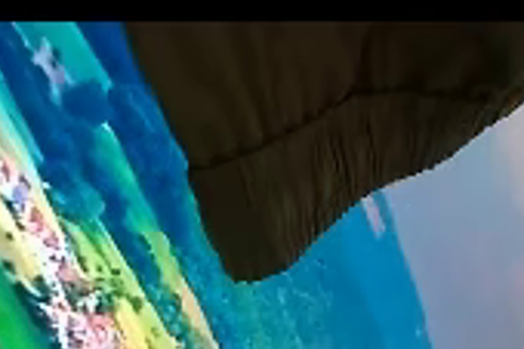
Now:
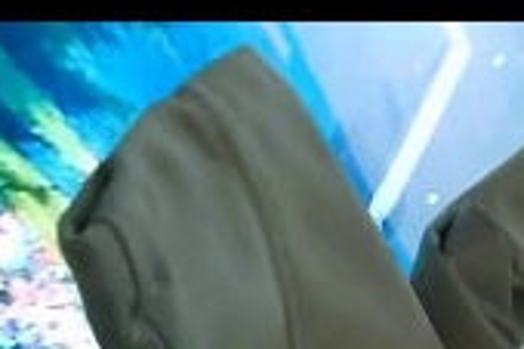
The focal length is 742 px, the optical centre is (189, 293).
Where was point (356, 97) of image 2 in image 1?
[409, 248]
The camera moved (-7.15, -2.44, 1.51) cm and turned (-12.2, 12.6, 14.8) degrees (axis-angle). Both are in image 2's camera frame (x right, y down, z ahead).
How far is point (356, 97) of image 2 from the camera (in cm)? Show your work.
Same point in image 1: (409, 248)
Lens distortion: small
Corrected for the turn = (409, 248) rotated by (12.2, -12.6, -14.8) degrees = (207, 56)
Parallax in x = 207 − 356 = -149 px
Pixels from centre = 207 − 189 = 18 px
Depth = (focal length × move right − pixels from centre × move ahead) ÷ parallax = (742 × (-7.15) − 18 × 1.51) ÷ (-149) = (-5305.3 − 27.18) ÷ (-149) = -5332.48 ÷ (-149) = 35.8 cm
